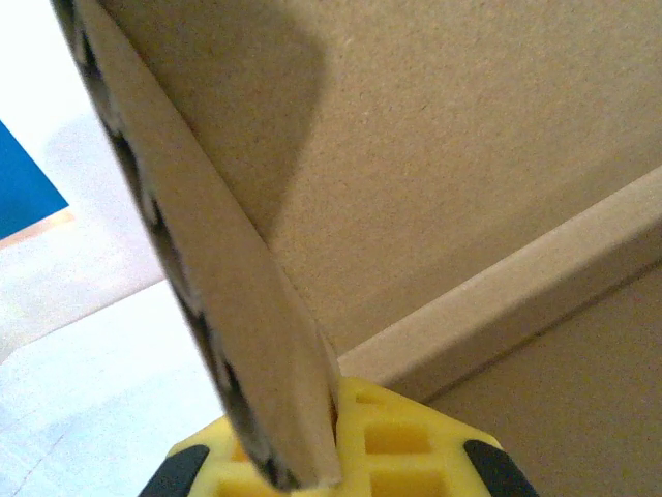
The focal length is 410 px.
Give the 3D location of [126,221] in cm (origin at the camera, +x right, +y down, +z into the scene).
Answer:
(-24.1, -3.1, 47.6)

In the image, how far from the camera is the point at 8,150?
42.7 centimetres

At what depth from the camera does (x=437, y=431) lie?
6.7 centimetres

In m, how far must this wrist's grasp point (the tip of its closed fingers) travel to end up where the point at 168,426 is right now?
0.211

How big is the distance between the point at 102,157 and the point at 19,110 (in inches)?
3.41

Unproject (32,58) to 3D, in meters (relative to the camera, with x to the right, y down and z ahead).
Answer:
(-0.294, -0.186, 0.397)

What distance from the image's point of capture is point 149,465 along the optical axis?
0.236 metres

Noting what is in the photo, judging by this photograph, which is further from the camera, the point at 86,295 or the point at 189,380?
the point at 86,295

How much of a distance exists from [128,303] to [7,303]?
17.0cm

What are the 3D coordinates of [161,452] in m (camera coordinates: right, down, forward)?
(-0.101, 0.122, 0.240)

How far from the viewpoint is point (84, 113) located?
1.386 feet

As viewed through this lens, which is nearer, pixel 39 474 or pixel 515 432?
pixel 515 432

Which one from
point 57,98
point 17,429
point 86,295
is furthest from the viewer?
point 86,295

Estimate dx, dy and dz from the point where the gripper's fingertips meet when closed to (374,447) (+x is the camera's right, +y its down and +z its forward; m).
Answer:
(0.006, 0.000, -0.023)

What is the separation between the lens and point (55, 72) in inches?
15.91

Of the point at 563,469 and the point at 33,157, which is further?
the point at 33,157

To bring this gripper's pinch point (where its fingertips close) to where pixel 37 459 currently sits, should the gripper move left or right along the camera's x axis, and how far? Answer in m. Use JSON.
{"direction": "left", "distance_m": 0.213}

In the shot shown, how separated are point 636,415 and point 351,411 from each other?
0.133 metres

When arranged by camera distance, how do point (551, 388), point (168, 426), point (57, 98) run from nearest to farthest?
1. point (551, 388)
2. point (168, 426)
3. point (57, 98)

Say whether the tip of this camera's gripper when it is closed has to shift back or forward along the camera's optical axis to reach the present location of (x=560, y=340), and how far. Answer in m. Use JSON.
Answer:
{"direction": "forward", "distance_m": 0.091}

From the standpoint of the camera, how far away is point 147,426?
0.268 metres

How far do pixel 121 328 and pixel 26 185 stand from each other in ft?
0.641

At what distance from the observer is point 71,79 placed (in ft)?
1.342

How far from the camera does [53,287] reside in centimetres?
49.7

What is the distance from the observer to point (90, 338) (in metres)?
0.432

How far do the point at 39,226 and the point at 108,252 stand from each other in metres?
0.077
